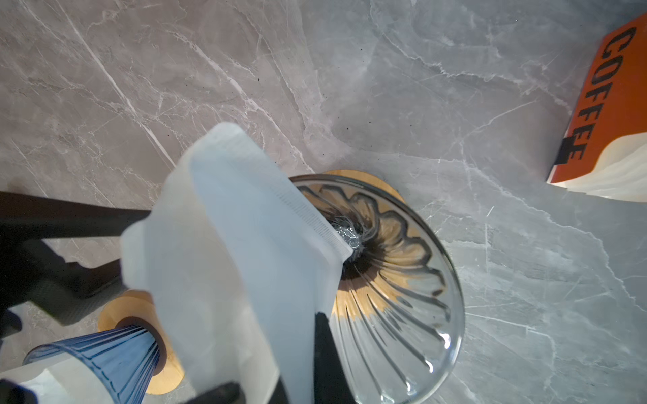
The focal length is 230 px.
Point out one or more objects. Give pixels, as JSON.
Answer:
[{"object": "white paper coffee filter", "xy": [245, 244]}, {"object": "clear ribbed glass dripper", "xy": [402, 297]}]

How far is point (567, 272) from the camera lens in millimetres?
228

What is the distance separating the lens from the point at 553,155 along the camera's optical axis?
0.716 ft

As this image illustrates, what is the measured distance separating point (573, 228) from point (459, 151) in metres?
0.129

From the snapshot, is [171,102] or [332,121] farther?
[171,102]

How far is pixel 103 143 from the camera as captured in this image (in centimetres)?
31.6

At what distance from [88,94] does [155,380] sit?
347 mm

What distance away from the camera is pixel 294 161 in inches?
10.52

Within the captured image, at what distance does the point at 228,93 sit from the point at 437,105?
0.234m

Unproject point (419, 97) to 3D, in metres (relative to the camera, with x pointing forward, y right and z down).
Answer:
(0.233, 0.107, -0.094)

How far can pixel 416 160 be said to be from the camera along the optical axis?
9.52 inches

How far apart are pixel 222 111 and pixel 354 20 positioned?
176 millimetres

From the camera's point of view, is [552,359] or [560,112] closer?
[560,112]

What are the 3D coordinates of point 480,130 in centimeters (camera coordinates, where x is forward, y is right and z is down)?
(22.7, 16.5, -6.1)

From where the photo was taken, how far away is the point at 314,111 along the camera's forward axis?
0.255 m

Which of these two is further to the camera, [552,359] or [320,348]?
[552,359]

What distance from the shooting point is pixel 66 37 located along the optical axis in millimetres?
304

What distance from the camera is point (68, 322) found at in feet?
0.355
